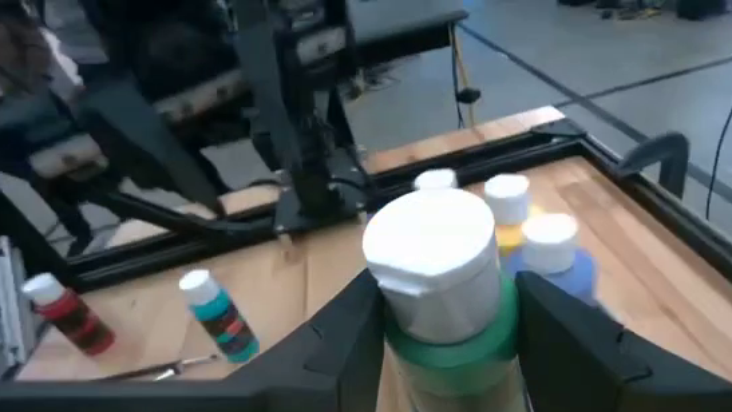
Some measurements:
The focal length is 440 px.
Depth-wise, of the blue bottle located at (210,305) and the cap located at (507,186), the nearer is the cap.
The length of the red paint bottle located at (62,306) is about 10.0 centimetres.
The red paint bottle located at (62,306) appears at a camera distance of 43.9 centimetres.
